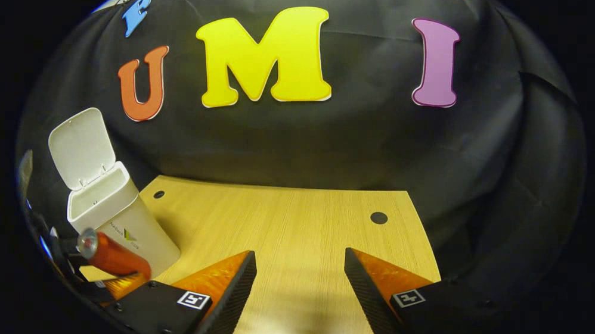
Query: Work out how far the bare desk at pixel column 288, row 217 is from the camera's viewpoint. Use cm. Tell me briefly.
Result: Approximately 57.2 cm.
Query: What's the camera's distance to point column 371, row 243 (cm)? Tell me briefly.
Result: Approximately 46.0 cm.
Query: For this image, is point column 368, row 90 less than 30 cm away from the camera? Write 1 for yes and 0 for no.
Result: 0
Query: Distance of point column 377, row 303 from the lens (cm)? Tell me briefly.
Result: Somewhere near 6.9 cm.
